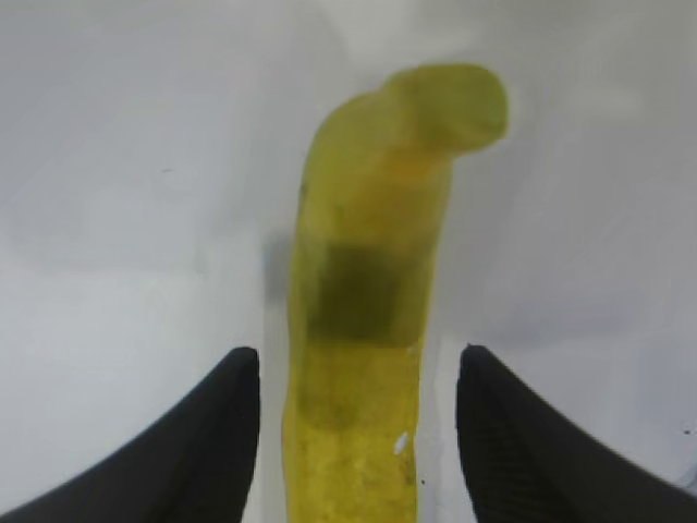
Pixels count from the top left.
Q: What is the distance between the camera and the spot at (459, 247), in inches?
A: It's 6.7 in away.
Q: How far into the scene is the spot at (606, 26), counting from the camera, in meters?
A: That's 0.168 m.
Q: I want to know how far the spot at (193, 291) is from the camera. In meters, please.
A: 0.161 m or so.
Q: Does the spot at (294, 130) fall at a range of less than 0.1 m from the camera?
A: nope
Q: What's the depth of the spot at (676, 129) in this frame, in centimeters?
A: Its depth is about 17.6 cm.
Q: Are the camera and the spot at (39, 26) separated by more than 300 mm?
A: nope
